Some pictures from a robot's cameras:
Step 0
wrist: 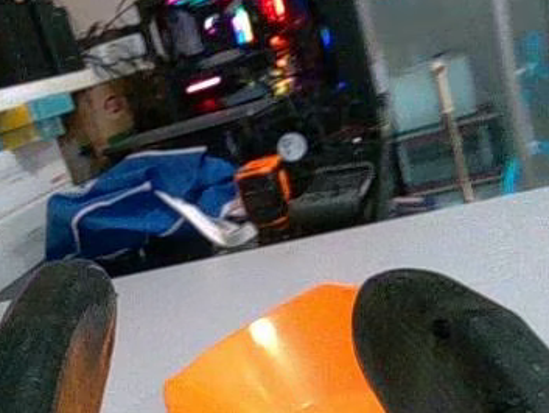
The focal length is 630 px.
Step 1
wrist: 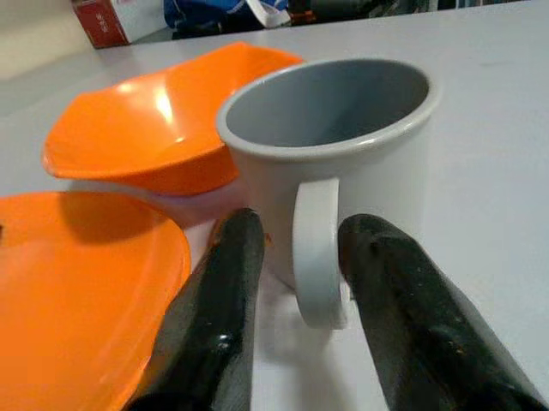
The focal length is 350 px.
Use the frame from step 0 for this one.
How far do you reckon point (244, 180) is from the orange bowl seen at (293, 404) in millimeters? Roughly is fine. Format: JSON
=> {"answer_mm": 474}
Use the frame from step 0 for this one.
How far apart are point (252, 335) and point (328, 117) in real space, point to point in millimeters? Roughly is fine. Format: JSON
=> {"answer_mm": 733}
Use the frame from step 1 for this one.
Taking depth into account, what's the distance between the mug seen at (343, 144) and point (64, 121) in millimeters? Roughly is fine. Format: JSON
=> {"answer_mm": 225}
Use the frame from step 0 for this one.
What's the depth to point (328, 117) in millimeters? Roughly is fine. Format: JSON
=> {"answer_mm": 1105}
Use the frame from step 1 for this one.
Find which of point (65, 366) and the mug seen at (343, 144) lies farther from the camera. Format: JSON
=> {"answer": "point (65, 366)"}
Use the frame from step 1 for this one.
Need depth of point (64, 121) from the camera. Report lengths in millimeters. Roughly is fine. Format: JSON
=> {"answer_mm": 245}
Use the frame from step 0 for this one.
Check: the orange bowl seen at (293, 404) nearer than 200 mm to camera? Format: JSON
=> {"answer": false}
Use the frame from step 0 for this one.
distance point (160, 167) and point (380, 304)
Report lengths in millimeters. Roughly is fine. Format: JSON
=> {"answer_mm": 816}
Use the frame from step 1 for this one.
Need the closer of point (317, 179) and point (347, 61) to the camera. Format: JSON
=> {"answer": "point (317, 179)"}
